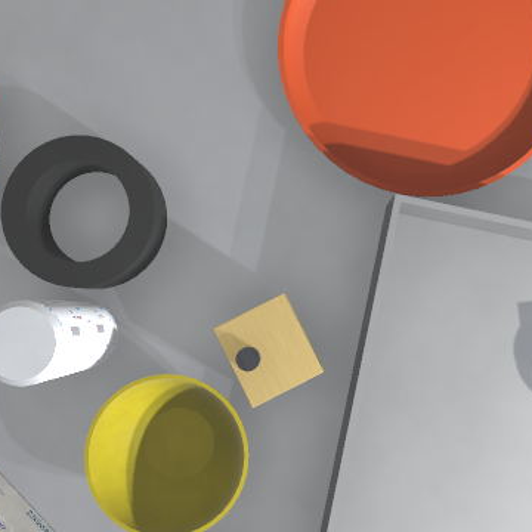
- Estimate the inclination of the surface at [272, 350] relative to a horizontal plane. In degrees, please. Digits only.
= 0
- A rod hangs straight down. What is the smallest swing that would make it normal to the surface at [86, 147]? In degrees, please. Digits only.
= 0
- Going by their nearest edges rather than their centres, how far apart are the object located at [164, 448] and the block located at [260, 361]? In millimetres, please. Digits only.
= 13
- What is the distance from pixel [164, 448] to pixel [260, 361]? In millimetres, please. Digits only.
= 128
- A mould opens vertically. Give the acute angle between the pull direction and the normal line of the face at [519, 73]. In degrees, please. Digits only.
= 0
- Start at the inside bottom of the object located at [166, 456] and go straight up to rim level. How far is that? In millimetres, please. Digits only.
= 52
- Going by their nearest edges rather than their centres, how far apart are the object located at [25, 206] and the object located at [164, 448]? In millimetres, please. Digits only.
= 76
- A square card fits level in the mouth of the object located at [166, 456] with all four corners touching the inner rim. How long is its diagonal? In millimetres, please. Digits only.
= 112
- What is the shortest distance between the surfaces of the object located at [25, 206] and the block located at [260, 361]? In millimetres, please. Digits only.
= 78
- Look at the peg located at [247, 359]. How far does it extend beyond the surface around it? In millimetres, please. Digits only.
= 10
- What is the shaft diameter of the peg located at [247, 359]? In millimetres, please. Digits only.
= 17
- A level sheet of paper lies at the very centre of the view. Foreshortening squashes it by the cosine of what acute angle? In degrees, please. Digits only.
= 5
